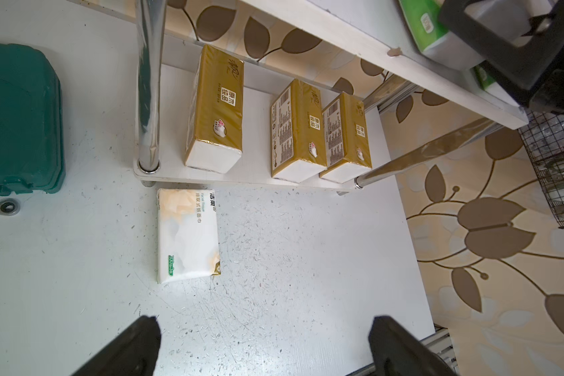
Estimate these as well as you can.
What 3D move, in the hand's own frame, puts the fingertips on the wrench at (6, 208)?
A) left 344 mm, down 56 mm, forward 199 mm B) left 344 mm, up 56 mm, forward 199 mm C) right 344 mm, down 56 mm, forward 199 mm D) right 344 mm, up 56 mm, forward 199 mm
A

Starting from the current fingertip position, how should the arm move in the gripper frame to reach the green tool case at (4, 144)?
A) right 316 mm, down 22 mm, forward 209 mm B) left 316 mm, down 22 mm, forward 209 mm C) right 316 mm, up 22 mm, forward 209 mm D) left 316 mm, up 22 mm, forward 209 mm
D

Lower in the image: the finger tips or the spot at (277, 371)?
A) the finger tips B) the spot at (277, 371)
B

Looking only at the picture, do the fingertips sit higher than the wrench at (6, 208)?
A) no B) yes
A

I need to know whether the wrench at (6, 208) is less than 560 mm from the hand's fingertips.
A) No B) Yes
B

